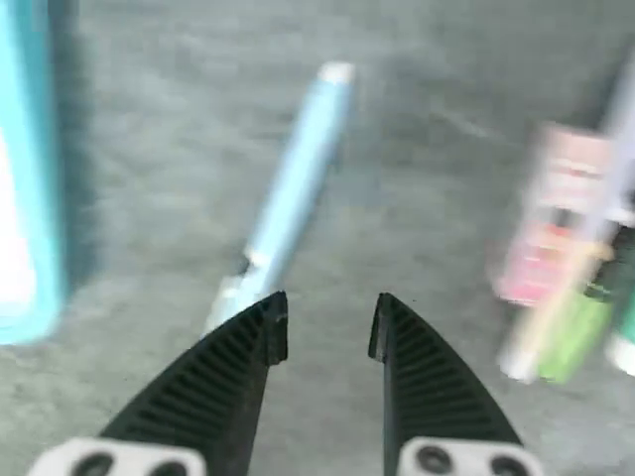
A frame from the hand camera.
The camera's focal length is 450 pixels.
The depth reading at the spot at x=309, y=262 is 17.1 centimetres.
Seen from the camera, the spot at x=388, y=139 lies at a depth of 15.0 centimetres.
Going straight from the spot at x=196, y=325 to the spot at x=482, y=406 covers 13.1 centimetres.
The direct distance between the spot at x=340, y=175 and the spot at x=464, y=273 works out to 6.2 centimetres.
